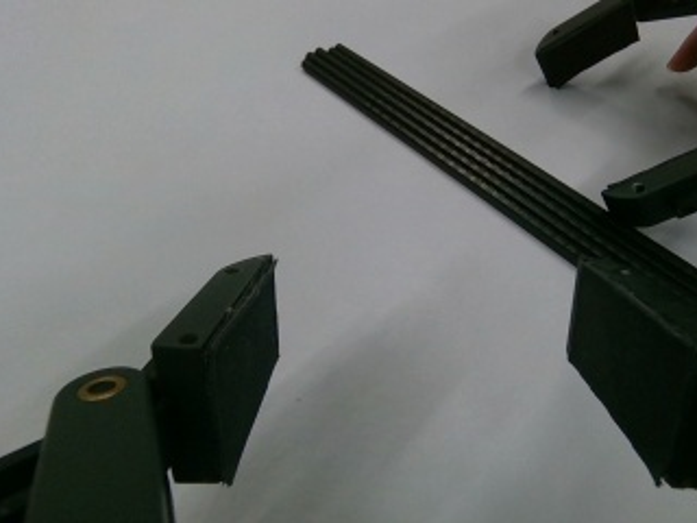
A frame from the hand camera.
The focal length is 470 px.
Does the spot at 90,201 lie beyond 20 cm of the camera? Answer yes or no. No.
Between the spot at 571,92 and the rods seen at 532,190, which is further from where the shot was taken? The spot at 571,92.
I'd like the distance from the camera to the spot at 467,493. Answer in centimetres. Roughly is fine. Approximately 11 cm.
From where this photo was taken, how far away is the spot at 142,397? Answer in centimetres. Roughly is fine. Approximately 6 cm.
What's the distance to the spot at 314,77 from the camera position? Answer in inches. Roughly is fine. Approximately 8 in.
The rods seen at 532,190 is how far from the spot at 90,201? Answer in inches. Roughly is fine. Approximately 6 in.
